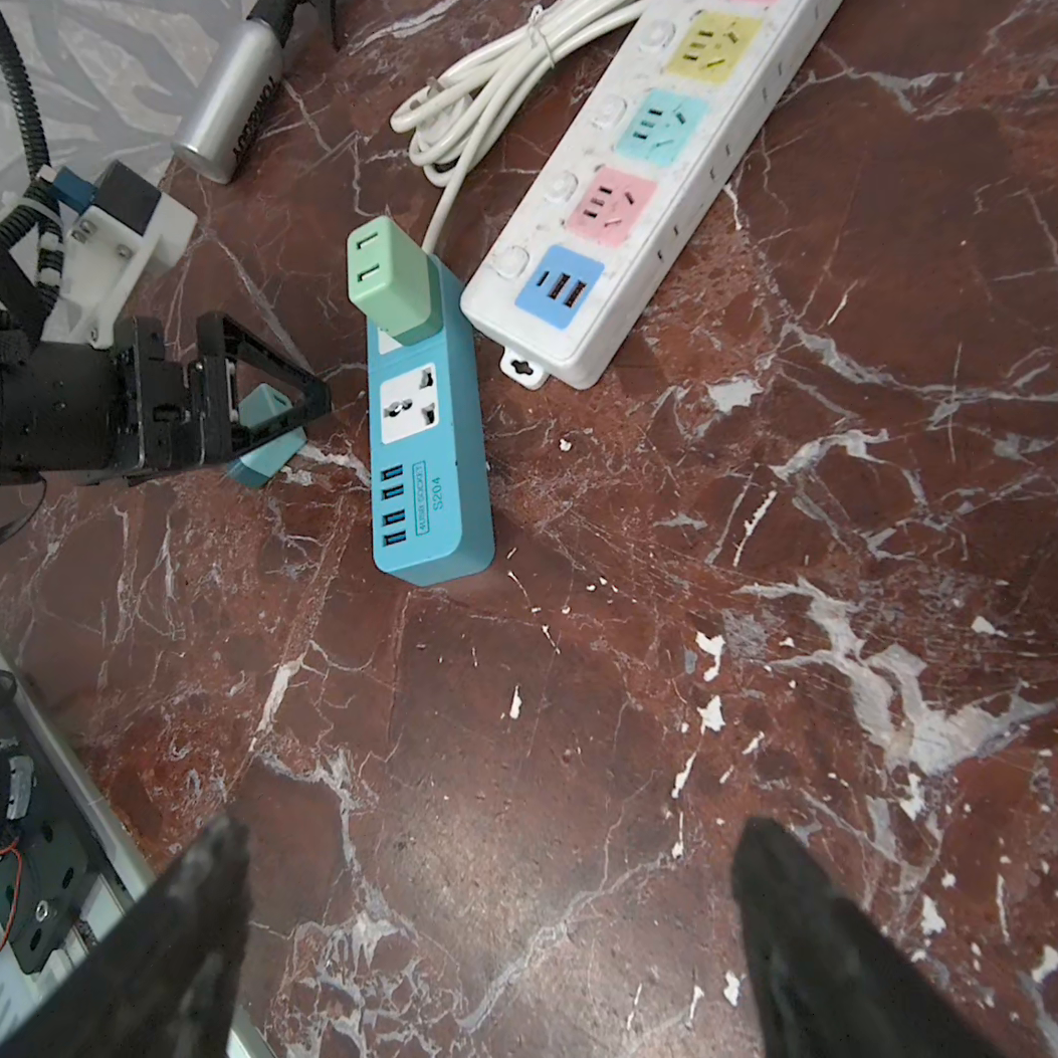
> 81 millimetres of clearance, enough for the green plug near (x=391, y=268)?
Yes.
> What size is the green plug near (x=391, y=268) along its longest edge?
~59 millimetres.
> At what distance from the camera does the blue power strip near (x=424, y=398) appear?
~341 millimetres.
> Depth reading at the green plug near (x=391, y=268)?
~313 millimetres.
